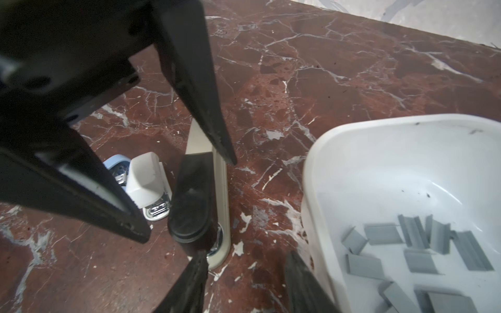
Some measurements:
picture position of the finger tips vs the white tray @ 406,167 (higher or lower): lower
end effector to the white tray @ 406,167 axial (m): 0.081
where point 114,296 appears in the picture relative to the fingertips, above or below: below
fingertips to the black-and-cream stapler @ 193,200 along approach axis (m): 0.027
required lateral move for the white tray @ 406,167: right
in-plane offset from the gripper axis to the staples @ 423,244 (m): right 0.145, down 0.034
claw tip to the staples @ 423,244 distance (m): 0.153
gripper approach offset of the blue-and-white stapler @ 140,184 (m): 0.058
